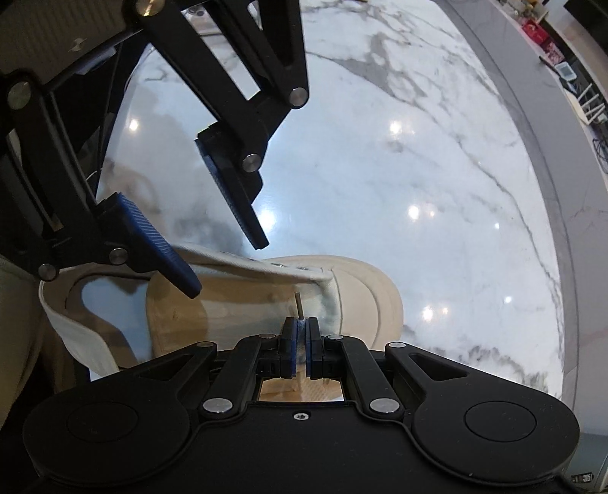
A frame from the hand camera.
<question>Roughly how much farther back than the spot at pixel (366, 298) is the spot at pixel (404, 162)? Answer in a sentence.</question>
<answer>The depth of the spot at pixel (404, 162) minus the depth of the spot at pixel (366, 298) comes out to 4.5 inches.</answer>
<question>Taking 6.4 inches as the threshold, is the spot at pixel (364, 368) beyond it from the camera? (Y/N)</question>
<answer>N</answer>
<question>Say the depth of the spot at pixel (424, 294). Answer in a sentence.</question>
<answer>From the viewpoint of this photo, the spot at pixel (424, 294) is 9.7 inches away.</answer>
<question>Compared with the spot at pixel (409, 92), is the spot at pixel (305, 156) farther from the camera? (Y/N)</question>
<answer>N</answer>
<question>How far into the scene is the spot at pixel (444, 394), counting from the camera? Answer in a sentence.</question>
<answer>The spot at pixel (444, 394) is at a depth of 2.2 inches.</answer>
